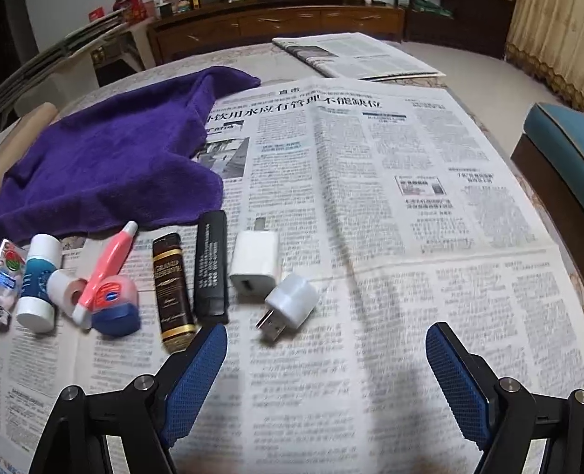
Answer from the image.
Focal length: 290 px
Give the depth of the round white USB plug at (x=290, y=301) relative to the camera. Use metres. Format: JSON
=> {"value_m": 0.138}
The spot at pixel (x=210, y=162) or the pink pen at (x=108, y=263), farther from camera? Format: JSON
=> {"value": "spot at pixel (x=210, y=162)"}
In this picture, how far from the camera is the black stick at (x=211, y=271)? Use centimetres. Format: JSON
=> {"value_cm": 16.5}
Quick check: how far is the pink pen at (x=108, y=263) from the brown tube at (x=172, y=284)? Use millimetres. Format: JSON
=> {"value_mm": 59}
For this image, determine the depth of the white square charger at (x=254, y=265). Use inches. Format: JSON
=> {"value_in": 5.8}
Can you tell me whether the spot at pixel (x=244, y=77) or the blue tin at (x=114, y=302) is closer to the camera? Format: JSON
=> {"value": "blue tin at (x=114, y=302)"}
